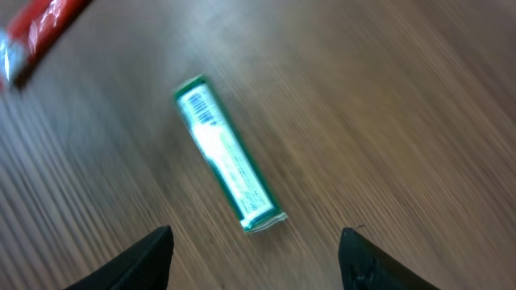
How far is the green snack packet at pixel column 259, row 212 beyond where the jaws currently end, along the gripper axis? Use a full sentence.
In the pointing direction, the distance still to close between the jaws and the green snack packet is 44 mm.
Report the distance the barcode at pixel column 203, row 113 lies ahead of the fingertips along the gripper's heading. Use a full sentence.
Depth-wise, along the approach, the barcode at pixel column 203, row 113 lies in front of the fingers by 74 mm.
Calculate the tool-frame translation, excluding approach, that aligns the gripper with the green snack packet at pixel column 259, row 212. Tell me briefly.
It's 2 mm to the right and 23 mm down.
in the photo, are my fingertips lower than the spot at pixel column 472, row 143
Yes.
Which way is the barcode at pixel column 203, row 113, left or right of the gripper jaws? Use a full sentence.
The lateral correction needed for the barcode at pixel column 203, row 113 is to the left.
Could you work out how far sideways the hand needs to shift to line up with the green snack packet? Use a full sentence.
The side offset from the fingertips to the green snack packet works out to 2 mm to the right.
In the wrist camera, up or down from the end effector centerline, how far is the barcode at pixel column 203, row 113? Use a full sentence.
The up/down offset of the barcode at pixel column 203, row 113 from the tool axis, in the gripper frame, is 24 mm up.
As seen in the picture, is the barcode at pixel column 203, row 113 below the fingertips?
No.
